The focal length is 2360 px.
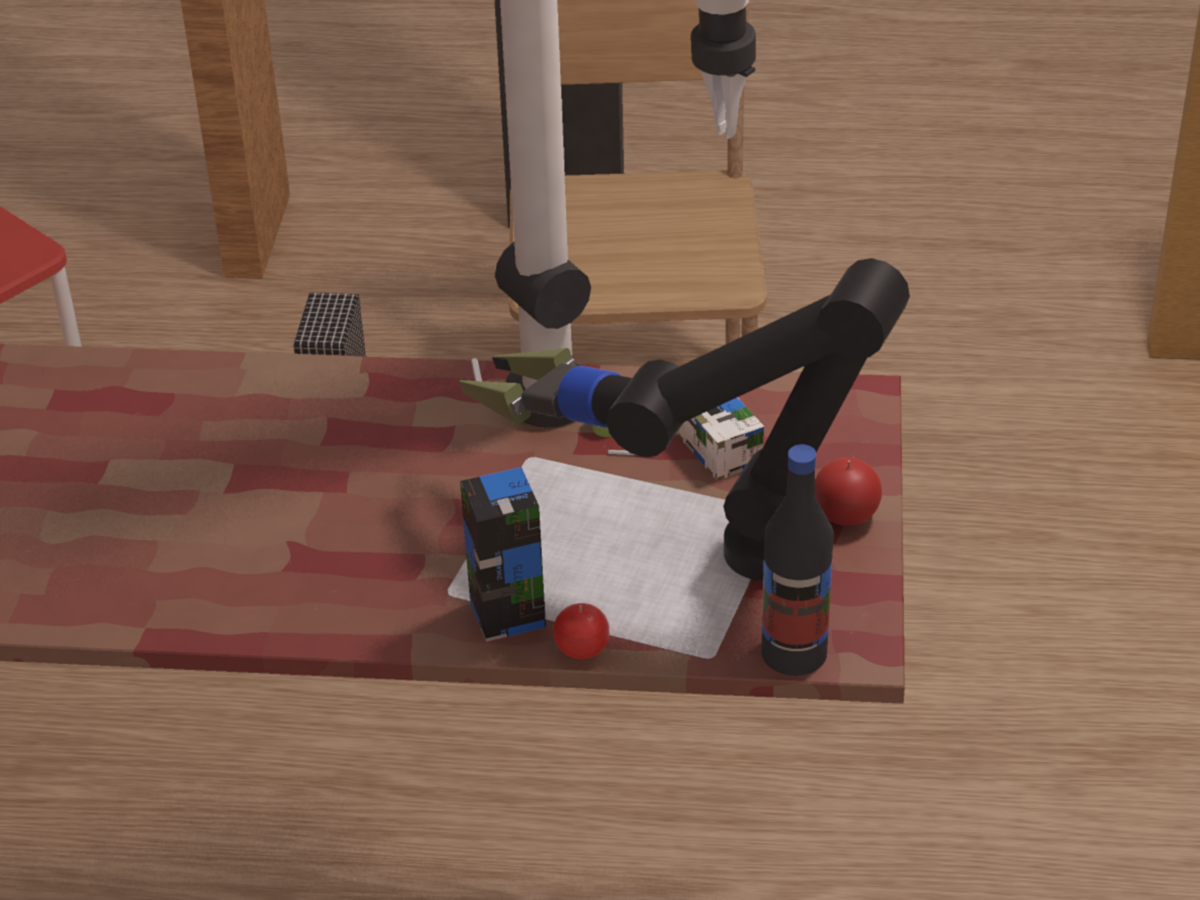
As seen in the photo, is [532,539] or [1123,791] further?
[1123,791]

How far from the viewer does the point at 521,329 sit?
117.72 inches

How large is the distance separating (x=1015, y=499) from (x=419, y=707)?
1166mm

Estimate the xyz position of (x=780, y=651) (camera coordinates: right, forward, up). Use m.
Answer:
(0.205, 2.675, -0.229)

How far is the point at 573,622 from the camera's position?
2.69 metres

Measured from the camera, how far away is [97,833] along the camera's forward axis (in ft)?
12.26

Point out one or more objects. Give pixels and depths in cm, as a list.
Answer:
- box (503, 553): 266.7 cm

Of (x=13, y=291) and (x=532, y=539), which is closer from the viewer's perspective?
(x=532, y=539)

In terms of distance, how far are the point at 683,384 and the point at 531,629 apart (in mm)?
365

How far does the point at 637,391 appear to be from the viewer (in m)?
2.61

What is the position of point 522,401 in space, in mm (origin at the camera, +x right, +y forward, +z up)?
(-91, 2761, 57)

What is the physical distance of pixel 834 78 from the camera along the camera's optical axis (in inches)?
212.86

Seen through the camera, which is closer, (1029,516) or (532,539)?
(532,539)

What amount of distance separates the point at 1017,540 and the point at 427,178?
1639 millimetres

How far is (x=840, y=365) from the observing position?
2578 millimetres

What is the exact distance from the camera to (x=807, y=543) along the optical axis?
2.57 m

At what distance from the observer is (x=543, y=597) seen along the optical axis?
2.73 m

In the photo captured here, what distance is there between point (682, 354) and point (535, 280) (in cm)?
174.9
